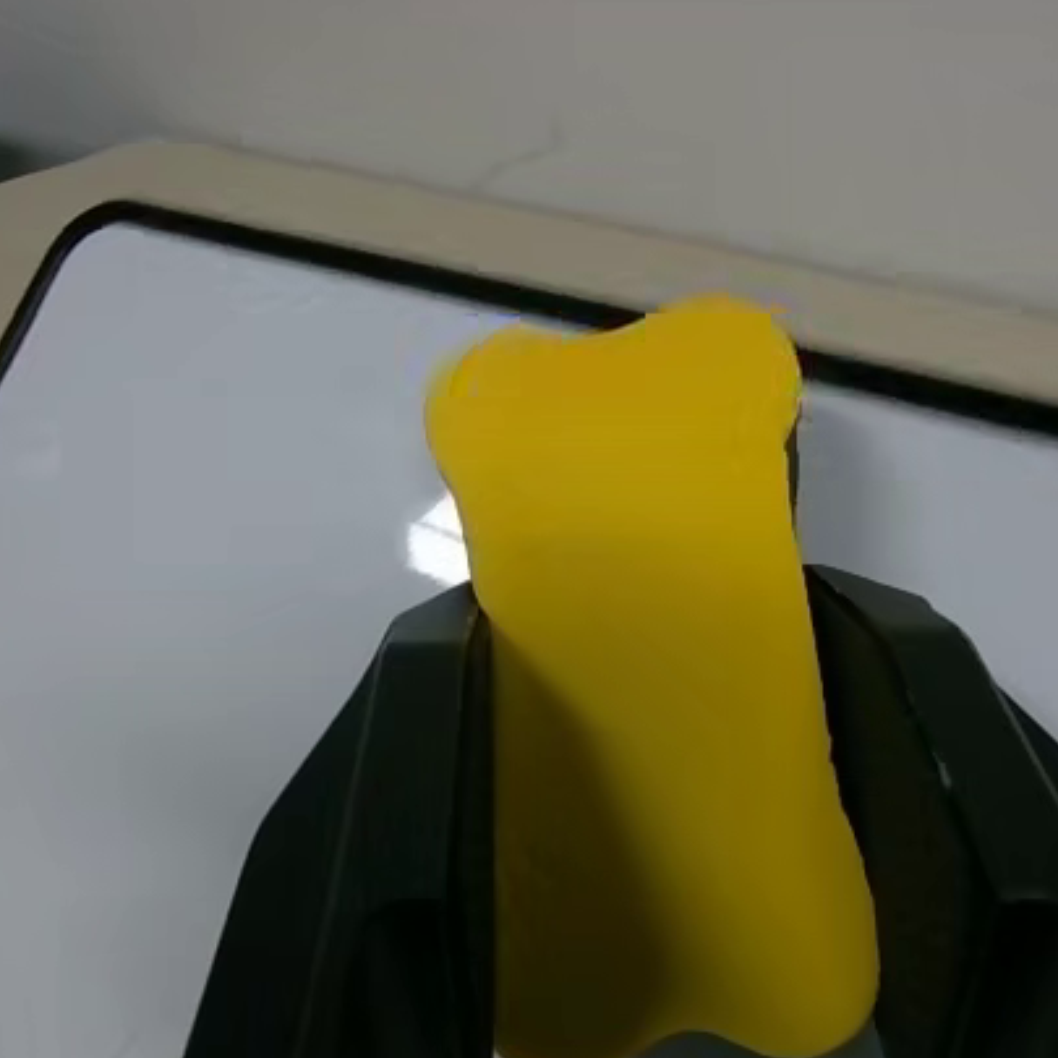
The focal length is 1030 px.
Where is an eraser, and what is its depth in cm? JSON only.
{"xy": [654, 680], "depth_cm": 8.6}
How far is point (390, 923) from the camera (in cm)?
6.2
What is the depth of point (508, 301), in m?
0.132
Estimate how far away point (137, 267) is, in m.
0.152
